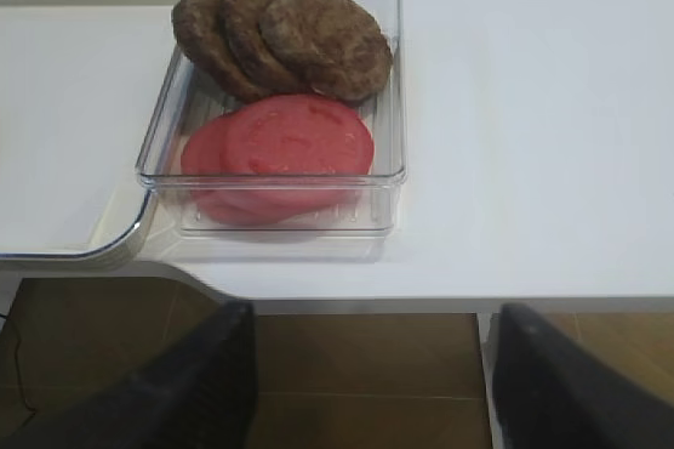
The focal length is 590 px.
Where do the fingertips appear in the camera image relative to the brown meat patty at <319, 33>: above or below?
The fingertips appear below the brown meat patty at <319, 33> in the camera image.
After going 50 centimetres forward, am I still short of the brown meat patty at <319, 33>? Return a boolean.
false
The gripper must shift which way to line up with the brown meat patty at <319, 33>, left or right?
Hmm, left.
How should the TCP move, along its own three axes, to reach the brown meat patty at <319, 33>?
It's 3.3 centimetres left, 4.3 centimetres up and 27.3 centimetres forward.
